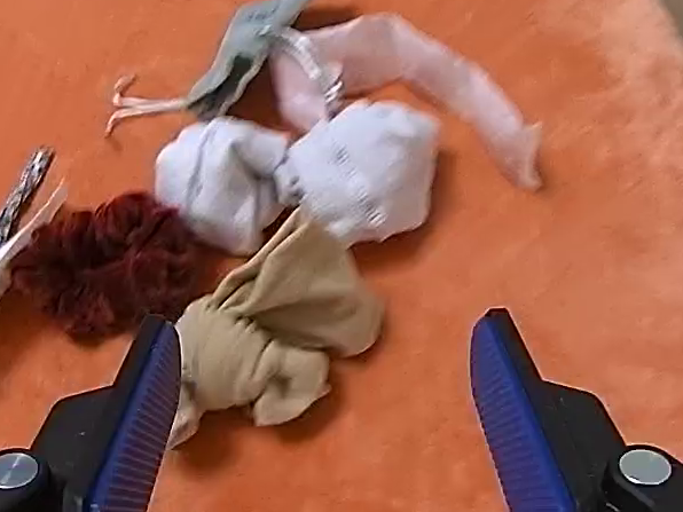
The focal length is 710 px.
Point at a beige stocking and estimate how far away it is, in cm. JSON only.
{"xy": [279, 322], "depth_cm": 25.3}
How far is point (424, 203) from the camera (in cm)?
28.9
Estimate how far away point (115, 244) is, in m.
0.303
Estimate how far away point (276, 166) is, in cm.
31.0
